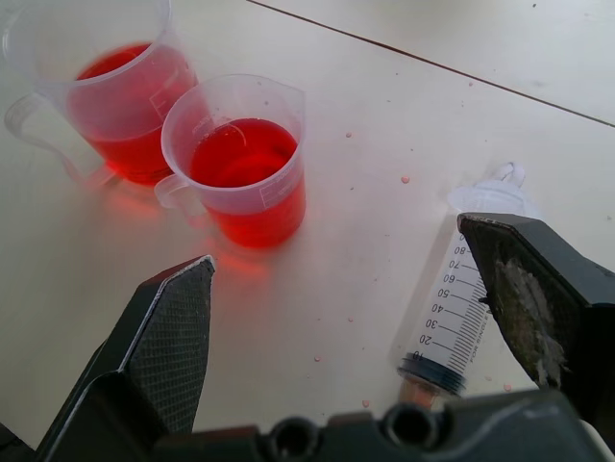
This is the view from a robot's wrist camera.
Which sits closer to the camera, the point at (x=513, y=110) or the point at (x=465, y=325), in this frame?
the point at (x=465, y=325)
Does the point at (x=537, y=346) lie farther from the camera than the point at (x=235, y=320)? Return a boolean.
false
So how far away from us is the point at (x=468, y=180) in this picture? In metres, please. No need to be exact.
0.28 m
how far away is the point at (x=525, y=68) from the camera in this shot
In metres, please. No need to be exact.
0.33 m
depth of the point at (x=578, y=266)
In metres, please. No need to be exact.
0.07 m
